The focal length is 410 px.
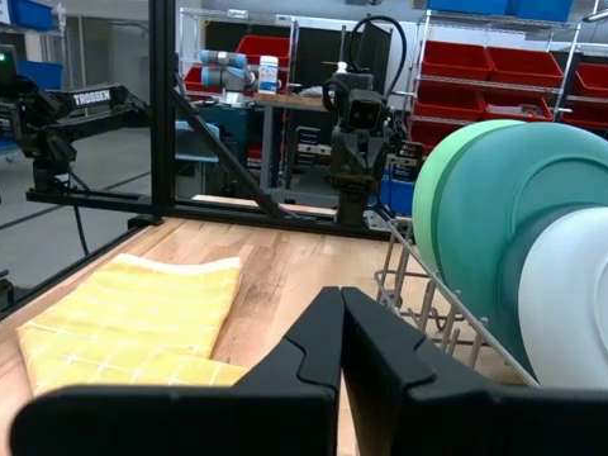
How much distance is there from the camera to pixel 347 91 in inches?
24.27

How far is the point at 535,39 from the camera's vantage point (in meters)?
3.565

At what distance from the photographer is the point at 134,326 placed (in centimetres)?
42.4

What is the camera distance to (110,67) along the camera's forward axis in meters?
4.552

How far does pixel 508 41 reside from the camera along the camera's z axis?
11.691ft

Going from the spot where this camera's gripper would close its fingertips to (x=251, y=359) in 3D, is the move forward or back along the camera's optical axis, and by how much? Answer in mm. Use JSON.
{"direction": "forward", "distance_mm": 287}

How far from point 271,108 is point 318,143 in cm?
212.1

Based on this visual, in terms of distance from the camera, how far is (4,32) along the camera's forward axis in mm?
3663

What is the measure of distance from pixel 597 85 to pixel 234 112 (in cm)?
319.8

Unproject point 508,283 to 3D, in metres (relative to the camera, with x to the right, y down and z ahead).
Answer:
(0.175, 0.047, 0.349)

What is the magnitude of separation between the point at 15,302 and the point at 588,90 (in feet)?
14.231

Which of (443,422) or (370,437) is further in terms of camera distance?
(370,437)

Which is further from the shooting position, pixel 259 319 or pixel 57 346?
pixel 259 319

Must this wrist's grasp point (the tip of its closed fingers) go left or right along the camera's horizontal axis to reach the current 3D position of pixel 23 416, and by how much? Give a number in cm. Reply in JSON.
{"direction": "left", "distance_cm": 3.4}

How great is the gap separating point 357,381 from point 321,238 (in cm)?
66.4

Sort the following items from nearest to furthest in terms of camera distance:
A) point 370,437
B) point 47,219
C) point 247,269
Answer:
point 370,437 < point 247,269 < point 47,219

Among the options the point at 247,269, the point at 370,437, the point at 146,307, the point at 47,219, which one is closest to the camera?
the point at 370,437

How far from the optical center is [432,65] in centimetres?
341.8

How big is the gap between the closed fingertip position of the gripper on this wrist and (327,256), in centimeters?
56.0

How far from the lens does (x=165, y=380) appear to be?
0.338 meters

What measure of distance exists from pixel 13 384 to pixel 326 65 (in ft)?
15.031

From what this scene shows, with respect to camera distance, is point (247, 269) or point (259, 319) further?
point (247, 269)

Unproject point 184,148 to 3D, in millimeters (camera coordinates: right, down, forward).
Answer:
(-761, -503, 2598)

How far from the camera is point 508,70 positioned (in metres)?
3.456

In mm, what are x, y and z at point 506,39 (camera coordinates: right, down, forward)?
(1763, -1642, 3559)

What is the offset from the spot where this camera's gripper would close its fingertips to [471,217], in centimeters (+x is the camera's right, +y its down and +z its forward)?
(14.4, -2.9, 26.7)

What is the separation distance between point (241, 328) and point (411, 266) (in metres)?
0.328
